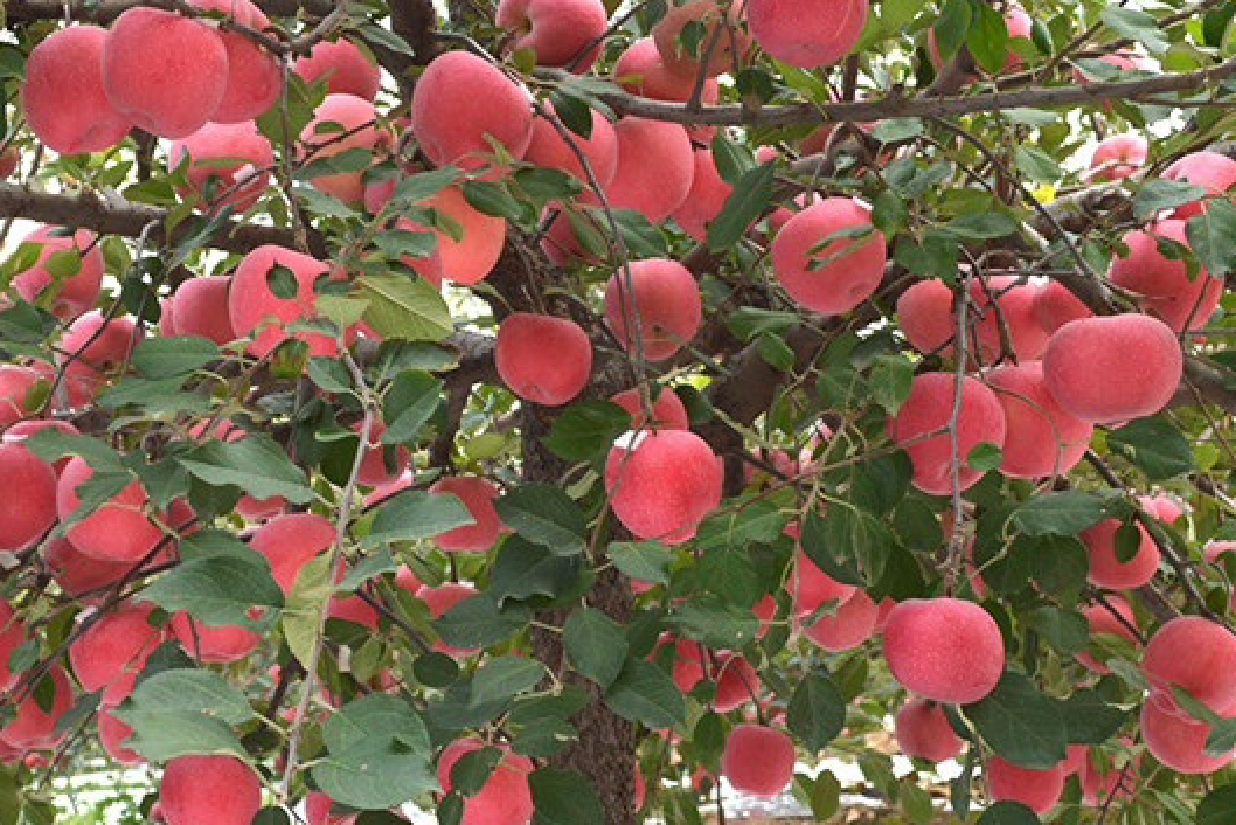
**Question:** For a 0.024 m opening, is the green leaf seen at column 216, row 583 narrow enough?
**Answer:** No.

